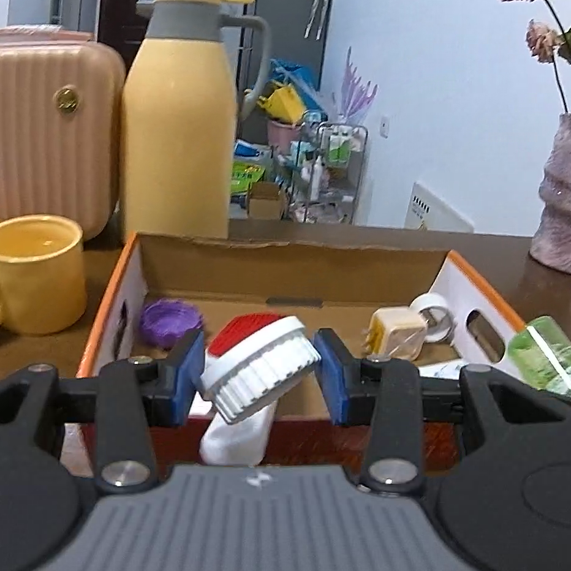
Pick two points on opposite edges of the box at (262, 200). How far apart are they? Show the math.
Actual size ≈ 19.0 cm
Endpoints: (247, 200), (285, 200)
Size in pixels = 285 - 247 = 38 px
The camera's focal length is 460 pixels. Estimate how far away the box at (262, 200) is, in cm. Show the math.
Distance = focal length × actual size / size in pixels = 460 × 19.0 / 38 = 230.0 cm
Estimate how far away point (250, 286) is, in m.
0.46
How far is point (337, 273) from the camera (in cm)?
45.9
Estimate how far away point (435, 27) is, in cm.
147.7
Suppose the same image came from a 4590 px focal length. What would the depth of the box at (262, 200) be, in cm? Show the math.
Distance = focal length × actual size / size in pixels = 4590 × 19.0 / 38 = 2295.0 cm
